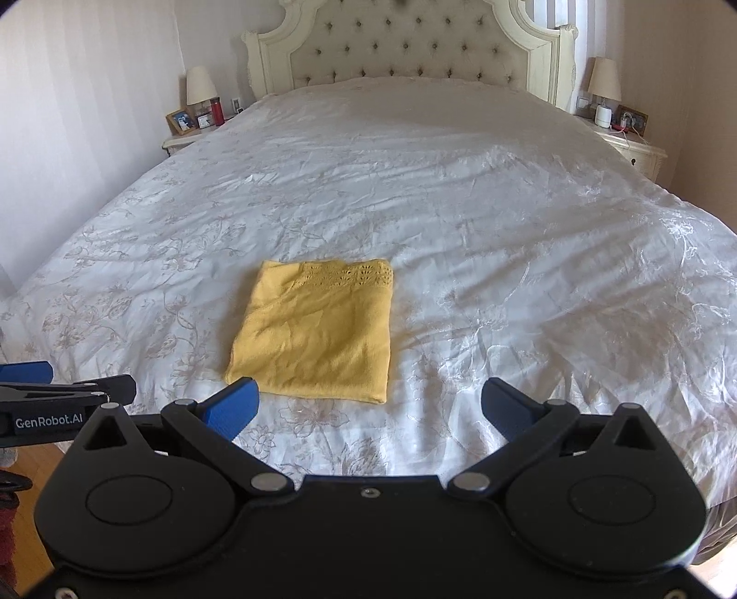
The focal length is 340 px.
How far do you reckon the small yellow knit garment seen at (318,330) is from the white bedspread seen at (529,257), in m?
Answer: approx 0.354 metres
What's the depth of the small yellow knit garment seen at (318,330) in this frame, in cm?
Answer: It's about 44.8 centimetres away.
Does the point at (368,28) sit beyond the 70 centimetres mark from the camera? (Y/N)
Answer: Y.
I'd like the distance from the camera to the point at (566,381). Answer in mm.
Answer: Approximately 346 millimetres.
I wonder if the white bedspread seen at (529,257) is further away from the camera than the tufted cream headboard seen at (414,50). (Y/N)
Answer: N.
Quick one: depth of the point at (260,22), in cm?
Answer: About 141.0 centimetres from the camera.
